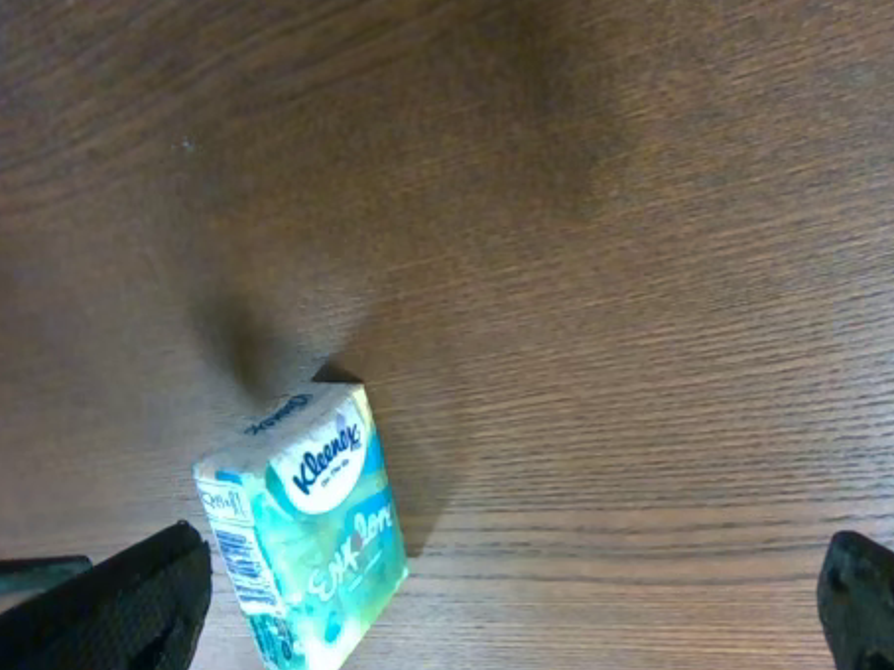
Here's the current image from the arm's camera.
**Question:** sideways move needed to align with the Kleenex tissue pack?
**Answer:** Left by 6.0 cm.

**Question:** Distance the end effector must still advance to draw level with the Kleenex tissue pack?
**Answer:** 6.6 cm.

